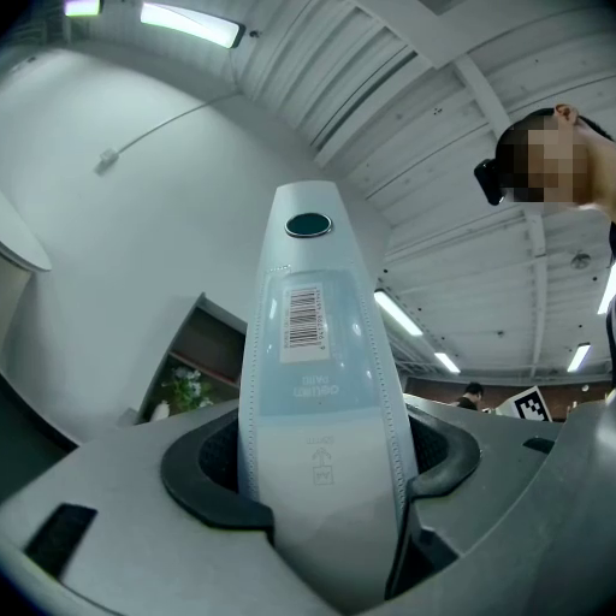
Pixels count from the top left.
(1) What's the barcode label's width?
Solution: Approx. 2.3 cm
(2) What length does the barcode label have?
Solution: Approx. 4.0 cm
